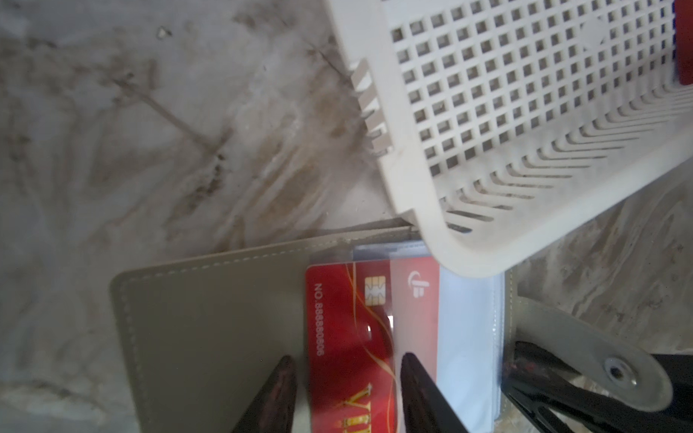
Calculate the distance from the spot at <334, 114> to the spot at <595, 348>. Give it in centimetres. A rough figure will do. Number only. Answer: 13
Would you say the spot at <62, 393> sits under 20 cm away from the camera? Reply YES or NO. Answer: YES
Please estimate how far the spot at <184, 235> lies from the spot at <281, 90>. Give it in centimetres. A rough figure will do. Number only. Answer: 6
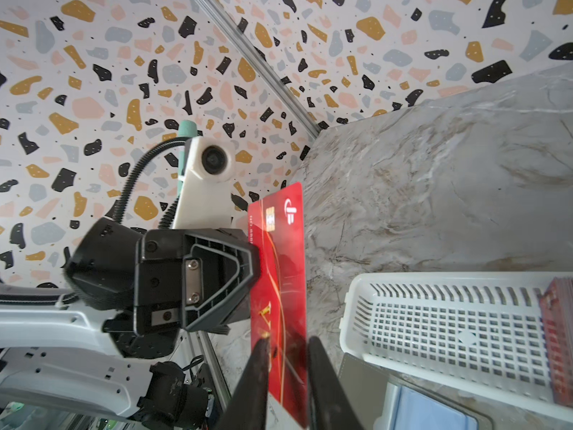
Calculate the distance from the spot at <246, 163> to the spot at <20, 375>. Give it in centimetres. A rough figure will do. Number only. Answer: 64
Would you say the spot at <95, 263> sits under 30 cm away from the camera? Reply YES or NO. Answer: YES
Please estimate how far the spot at <370, 307> lies from the spot at <219, 180>. Give it in centimetres. A rough figure will do. Number only. Answer: 29
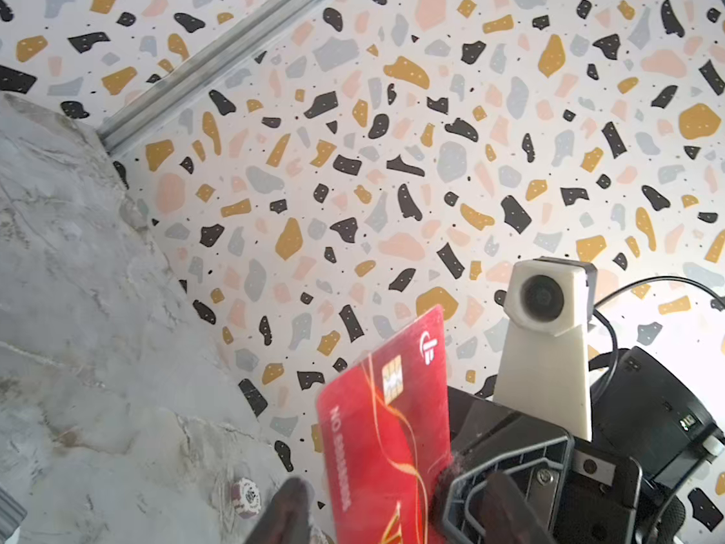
Calculate the distance from the spot at <128, 459> to the spot at <588, 299>. Give it in centimetres. A rough figure will do. Number only. Answer: 40
Would you say the spot at <370, 413> sits under 20 cm away from the camera? Reply YES or NO. Answer: YES
Please estimate how far the spot at <12, 375> lies from the spot at <370, 413>. Give it in centimetres. A rough figure will do. Number only. Answer: 36
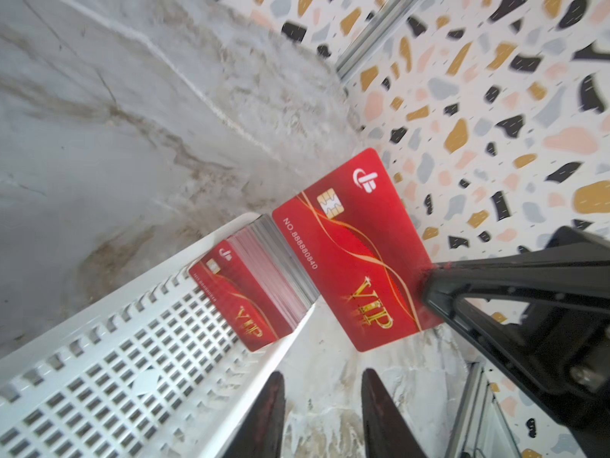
Calculate the distance from the spot at <54, 99> to the spot at <160, 299>. Give it in centimetres. A rough figure will do. Number only. Answer: 16
Would you say the spot at <160, 299> sits under 11 cm away from the camera? Reply YES or NO. Answer: NO
Please estimate how far the spot at <606, 326> lies from the spot at <485, 161>. Give it in centimetres. A rough figure will do. Number only. Answer: 49
